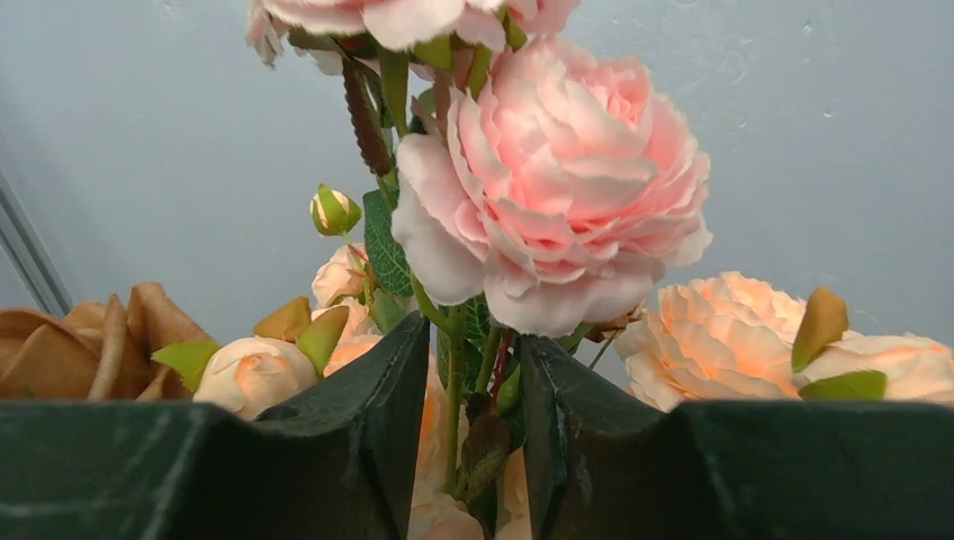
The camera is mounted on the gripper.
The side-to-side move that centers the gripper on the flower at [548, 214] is 1.7 cm to the right.
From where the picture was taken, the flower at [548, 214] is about 9.6 cm away.
